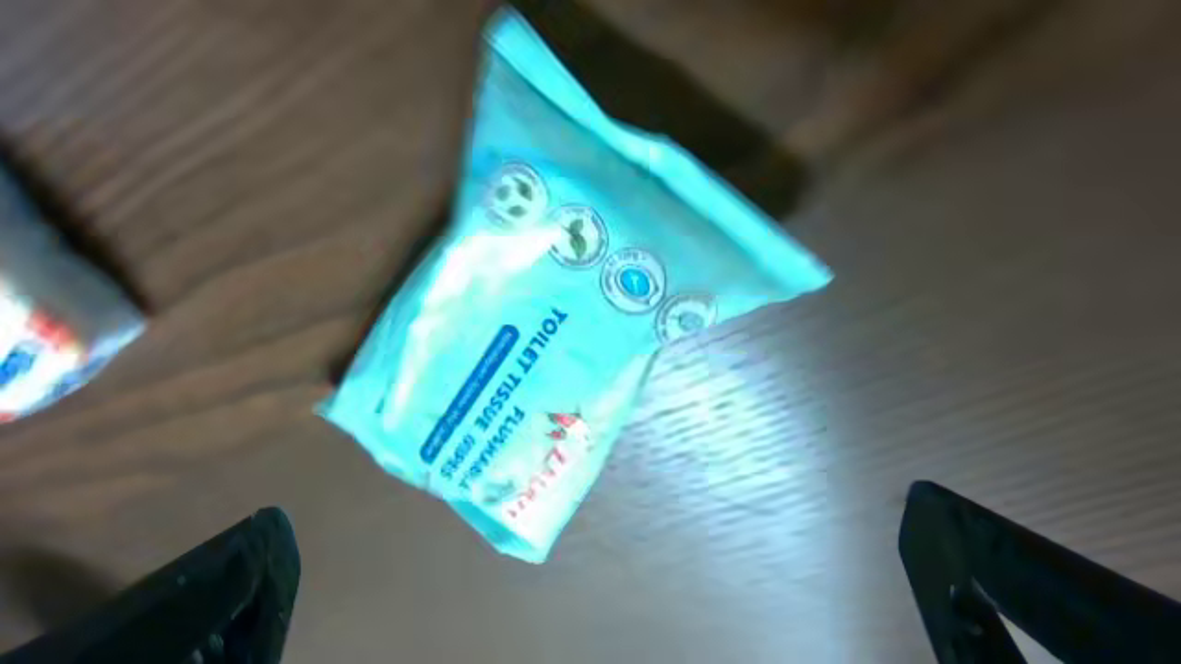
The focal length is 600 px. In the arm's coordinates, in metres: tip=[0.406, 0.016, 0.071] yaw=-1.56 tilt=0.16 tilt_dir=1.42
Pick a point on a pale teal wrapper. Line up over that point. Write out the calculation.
Pale teal wrapper: at (552, 360)
Where the gripper would land: (622, 382)
Offset right in the image ≈ -0.016 m
Offset up in the image ≈ 0.006 m
Image right, in the arm's axes = (cos(yaw), sin(yaw)) = (cos(-1.56), sin(-1.56)) = (0.011, -1.000)
Image up, in the arm's axes = (-sin(yaw), cos(yaw)) = (1.000, 0.011)
Move = offset right × image right + offset up × image up = -0.016 × (0.011, -1.000) + 0.006 × (1.000, 0.011) = (0.006, 0.016) m
New position = tip + move = (0.406, 0.016) + (0.006, 0.016) = (0.412, 0.032) m
Length of the move = √(0.006² + 0.016²) = 0.017 m
Lined up already (within 0.02 m)? 0.017 < 0.02, so yes
